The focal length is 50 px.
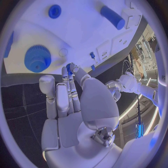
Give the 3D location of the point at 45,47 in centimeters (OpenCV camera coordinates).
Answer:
(-7.0, -5.6, 6.4)

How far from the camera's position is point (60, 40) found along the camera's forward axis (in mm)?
70

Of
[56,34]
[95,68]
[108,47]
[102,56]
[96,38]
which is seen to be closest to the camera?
[56,34]

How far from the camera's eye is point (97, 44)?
0.405ft

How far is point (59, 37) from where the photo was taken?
0.204ft

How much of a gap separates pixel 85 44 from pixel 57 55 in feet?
0.243

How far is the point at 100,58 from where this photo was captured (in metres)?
0.202

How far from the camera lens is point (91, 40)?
0.101m

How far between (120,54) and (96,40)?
1.099ft

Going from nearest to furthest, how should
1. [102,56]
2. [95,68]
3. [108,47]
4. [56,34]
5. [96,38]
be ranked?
[56,34] → [96,38] → [108,47] → [102,56] → [95,68]

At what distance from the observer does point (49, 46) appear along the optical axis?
67 mm

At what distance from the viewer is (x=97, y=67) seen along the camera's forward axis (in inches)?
13.37

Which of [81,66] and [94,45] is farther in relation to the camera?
[81,66]

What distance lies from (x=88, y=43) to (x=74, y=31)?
53 millimetres

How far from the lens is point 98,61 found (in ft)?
0.800

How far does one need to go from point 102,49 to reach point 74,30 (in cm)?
12.3

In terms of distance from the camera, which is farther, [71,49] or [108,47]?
[108,47]

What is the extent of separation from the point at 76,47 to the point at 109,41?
0.390 ft

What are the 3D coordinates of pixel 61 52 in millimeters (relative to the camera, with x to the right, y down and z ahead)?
(-51, -60, 97)

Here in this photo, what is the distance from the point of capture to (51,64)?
110 millimetres

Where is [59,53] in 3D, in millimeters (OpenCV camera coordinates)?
(-55, -58, 96)

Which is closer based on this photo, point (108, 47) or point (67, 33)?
point (67, 33)

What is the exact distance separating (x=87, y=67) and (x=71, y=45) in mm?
176
